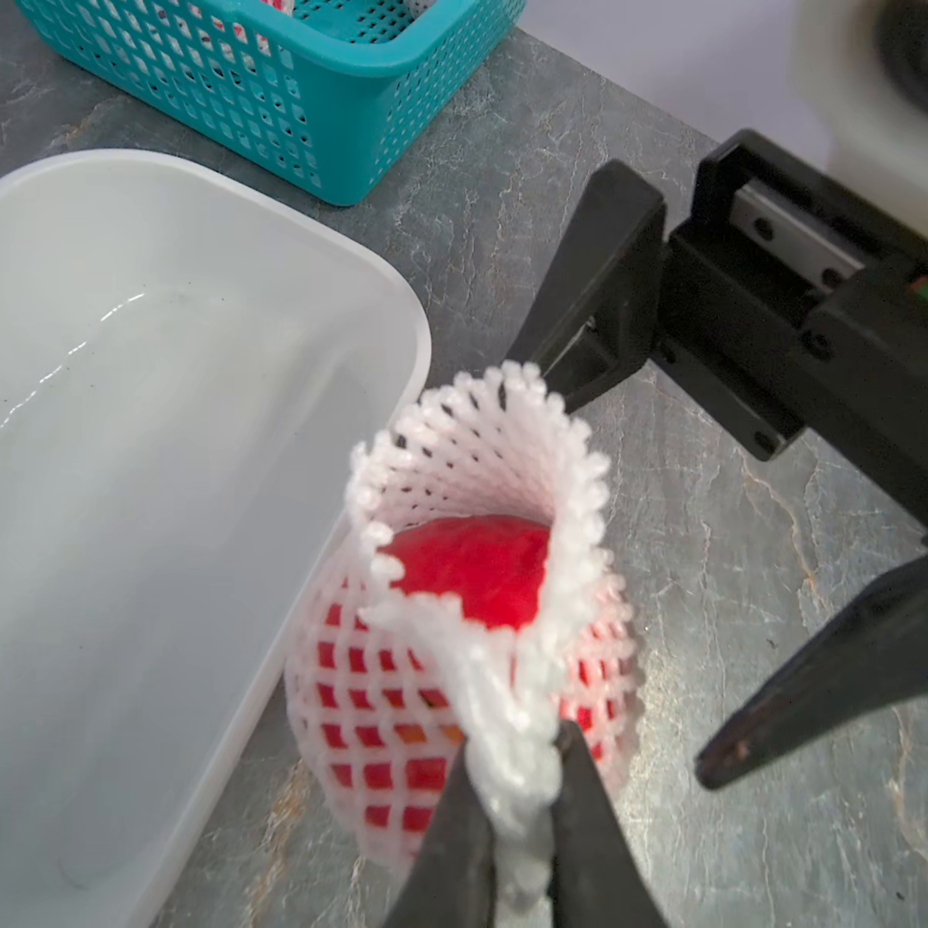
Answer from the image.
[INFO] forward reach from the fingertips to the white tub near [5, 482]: 11.3 centimeters.
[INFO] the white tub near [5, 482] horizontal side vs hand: Left.
